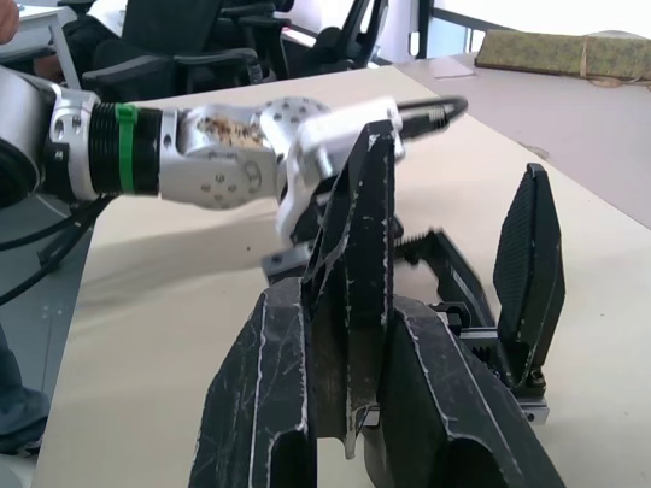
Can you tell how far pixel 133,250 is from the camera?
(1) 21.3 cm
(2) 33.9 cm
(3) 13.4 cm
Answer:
(2) 33.9 cm
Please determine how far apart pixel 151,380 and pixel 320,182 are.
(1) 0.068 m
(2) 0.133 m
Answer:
(2) 0.133 m
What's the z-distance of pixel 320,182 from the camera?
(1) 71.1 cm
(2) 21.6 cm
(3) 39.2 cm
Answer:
(2) 21.6 cm
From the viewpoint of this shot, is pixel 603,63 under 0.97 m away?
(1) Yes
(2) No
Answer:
(1) Yes
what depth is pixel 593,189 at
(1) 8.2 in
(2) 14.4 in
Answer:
(2) 14.4 in
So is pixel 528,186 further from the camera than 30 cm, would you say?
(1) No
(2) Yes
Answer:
(1) No
